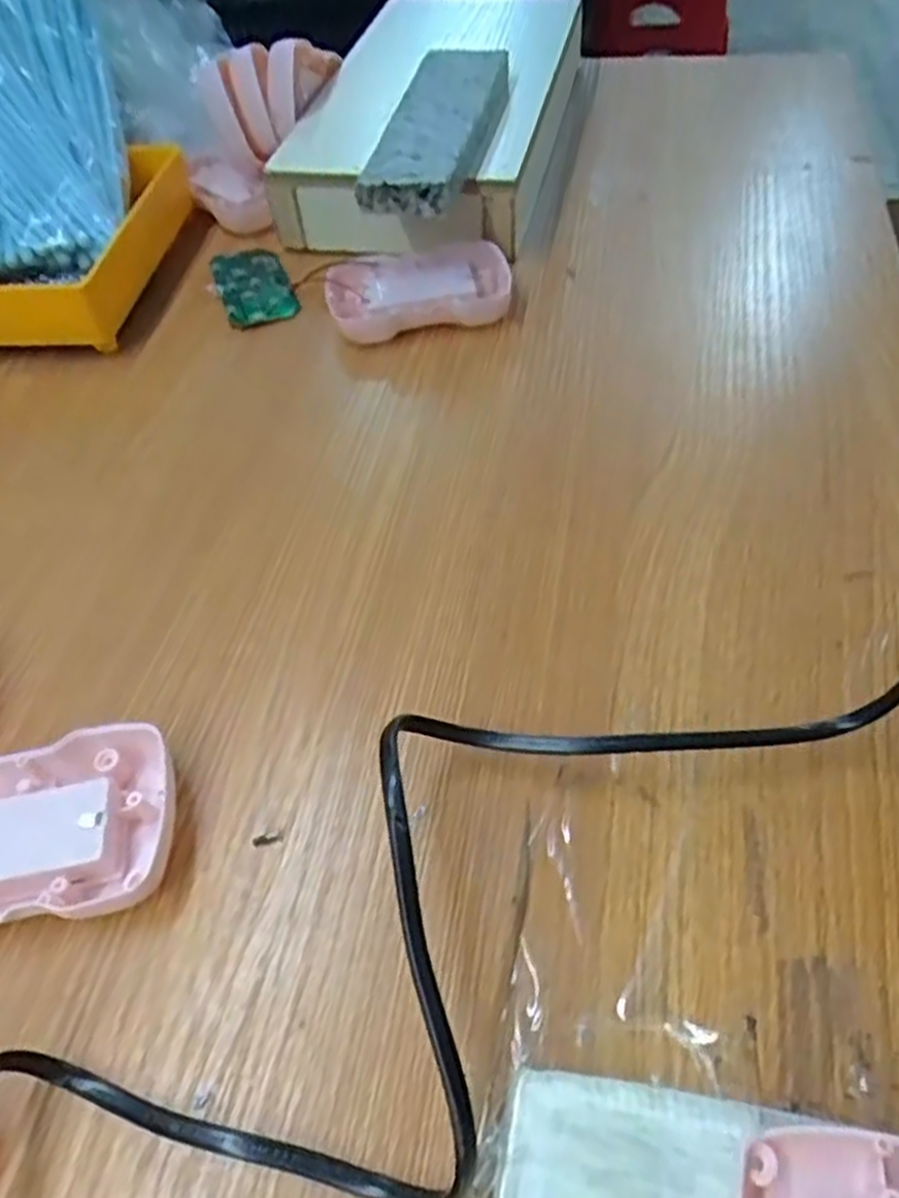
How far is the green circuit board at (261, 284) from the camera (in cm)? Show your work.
Opposite edges: (246, 250), (265, 324)
Physical size ≈ 4.0 cm
Apparent size = √((265 - 246)² + (324 - 250)²) = 76 px
Focal length ≈ 800 px
Depth = focal length · physical size / apparent size = 800 · 4.0 / 76 = 42.1 cm
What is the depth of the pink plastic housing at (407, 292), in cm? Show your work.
Opposite edges: (327, 307), (512, 278)
Physical size ≈ 9.1 cm
Apparent size = √((512 - 327)² + (307 - 278)²) = 187 px
Depth = focal length · physical size / apparent size = 800 · 9.1 / 187 = 38.9 cm
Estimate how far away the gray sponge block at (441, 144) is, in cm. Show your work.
Opposite edges: (483, 50), (396, 214)
Physical size ≈ 9.4 cm
Apparent size = √((483 - 396)² + (214 - 50)²) = 186 px
Depth = focal length · physical size / apparent size = 800 · 9.4 / 186 = 40.4 cm
